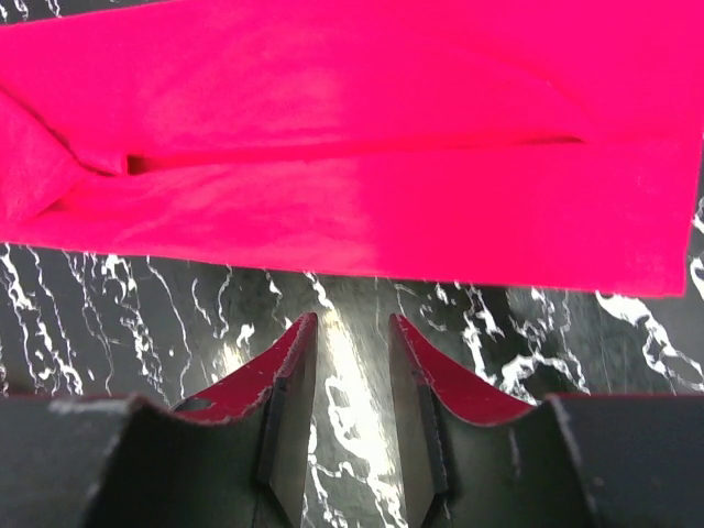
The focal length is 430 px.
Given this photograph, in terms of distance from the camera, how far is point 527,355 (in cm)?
30.1

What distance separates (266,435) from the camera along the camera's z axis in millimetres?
68

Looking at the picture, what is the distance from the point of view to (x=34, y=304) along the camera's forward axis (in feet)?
1.426

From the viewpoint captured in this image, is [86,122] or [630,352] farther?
[86,122]

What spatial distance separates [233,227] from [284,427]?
0.284 metres

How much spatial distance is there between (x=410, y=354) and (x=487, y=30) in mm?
265

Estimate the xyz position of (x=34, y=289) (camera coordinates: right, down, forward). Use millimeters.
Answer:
(-327, 21, 433)

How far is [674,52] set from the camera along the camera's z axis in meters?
0.259

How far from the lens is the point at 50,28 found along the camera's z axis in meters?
0.382

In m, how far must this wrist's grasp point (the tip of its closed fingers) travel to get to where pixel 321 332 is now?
0.200

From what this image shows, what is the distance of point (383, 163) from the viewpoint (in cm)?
30.8

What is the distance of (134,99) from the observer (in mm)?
363

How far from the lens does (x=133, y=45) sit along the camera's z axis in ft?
1.183

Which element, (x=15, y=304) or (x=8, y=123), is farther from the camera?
(x=15, y=304)

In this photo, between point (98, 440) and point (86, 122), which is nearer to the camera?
point (98, 440)

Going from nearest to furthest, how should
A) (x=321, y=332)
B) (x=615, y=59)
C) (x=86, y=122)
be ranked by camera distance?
(x=615, y=59)
(x=321, y=332)
(x=86, y=122)

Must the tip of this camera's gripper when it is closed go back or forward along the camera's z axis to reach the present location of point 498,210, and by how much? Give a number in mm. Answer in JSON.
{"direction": "forward", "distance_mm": 142}

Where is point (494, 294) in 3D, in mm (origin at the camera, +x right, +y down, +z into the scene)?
(97, 18, 304)

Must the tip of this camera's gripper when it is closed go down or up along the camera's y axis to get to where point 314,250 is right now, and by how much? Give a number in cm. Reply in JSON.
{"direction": "up", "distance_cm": 3.3}

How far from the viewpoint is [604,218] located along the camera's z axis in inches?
10.86

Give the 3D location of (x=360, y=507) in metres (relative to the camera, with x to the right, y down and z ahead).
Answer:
(0.003, 0.196, 0.351)

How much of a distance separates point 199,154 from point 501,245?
247mm

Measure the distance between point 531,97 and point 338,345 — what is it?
225 millimetres

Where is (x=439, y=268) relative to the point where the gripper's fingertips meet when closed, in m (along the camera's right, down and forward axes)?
(0.061, -0.019, 0.159)

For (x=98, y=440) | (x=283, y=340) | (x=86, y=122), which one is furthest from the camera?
(x=86, y=122)

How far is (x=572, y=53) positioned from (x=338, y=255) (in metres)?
0.206

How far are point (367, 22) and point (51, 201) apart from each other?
1.029 feet
